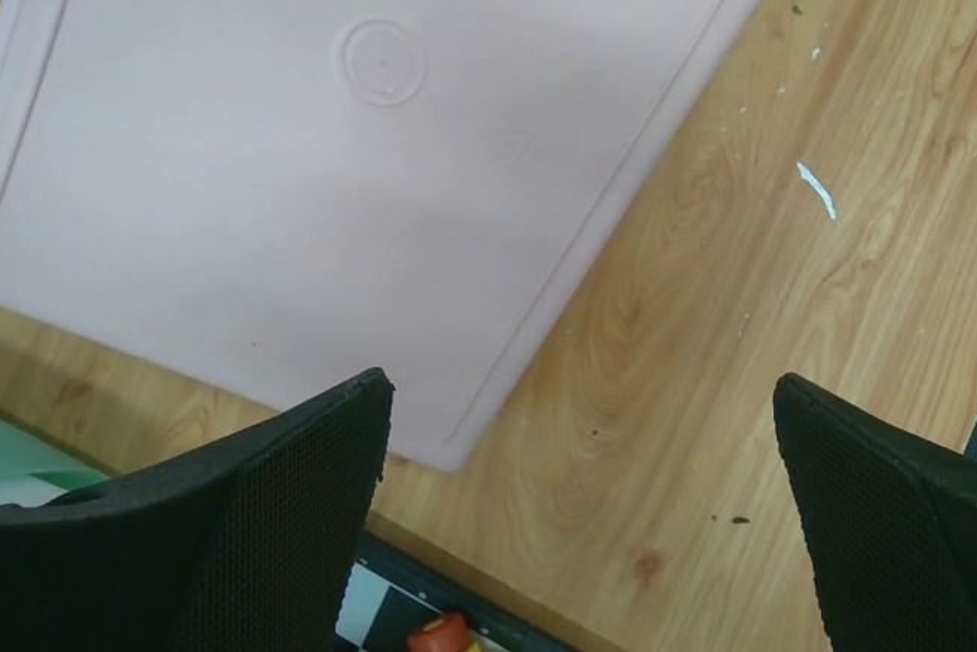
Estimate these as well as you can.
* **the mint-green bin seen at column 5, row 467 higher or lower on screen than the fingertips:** lower
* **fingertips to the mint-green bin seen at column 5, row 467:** 12.3 inches
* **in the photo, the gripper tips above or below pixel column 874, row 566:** above
